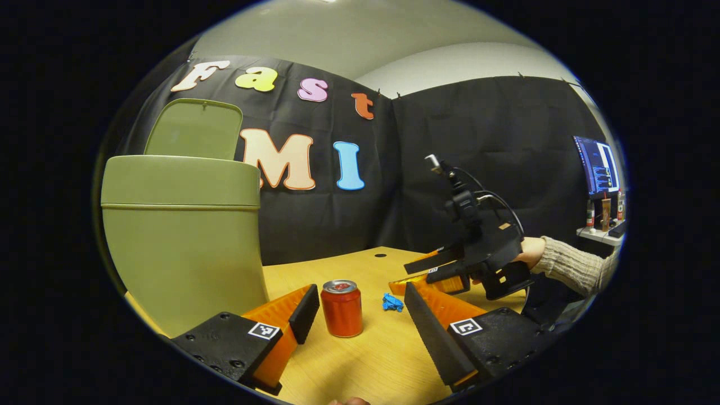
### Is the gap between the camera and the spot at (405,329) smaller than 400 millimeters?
Yes.

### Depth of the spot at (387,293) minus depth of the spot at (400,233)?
-759 millimeters.

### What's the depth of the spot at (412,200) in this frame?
1053 millimeters.

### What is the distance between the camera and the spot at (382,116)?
1122 millimeters.

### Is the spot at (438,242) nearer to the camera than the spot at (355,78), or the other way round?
The spot at (438,242).

